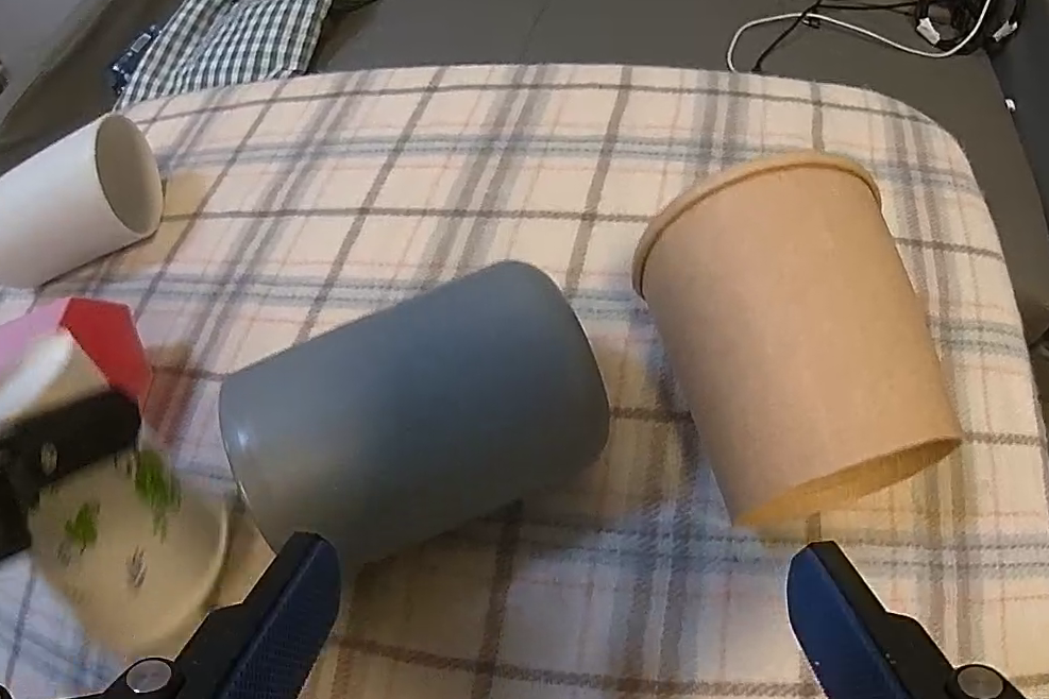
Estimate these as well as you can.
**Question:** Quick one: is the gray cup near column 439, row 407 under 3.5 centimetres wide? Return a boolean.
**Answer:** False

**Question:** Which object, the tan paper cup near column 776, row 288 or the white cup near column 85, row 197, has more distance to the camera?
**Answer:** The white cup

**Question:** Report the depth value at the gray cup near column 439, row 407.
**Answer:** 16.7 centimetres

